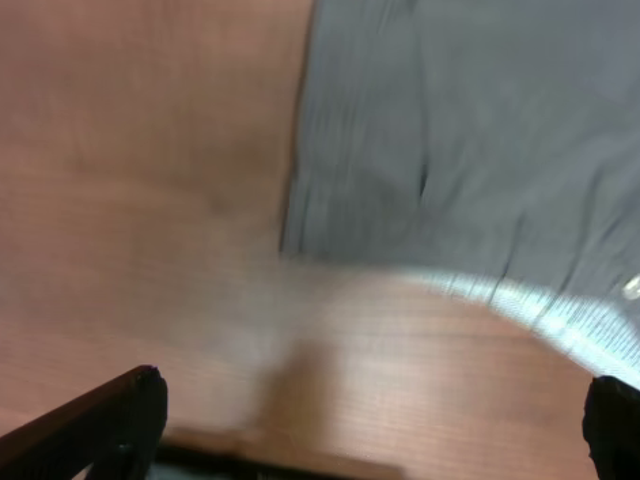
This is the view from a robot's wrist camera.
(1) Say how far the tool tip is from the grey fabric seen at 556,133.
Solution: 251 millimeters
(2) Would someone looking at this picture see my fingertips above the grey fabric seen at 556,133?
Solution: no
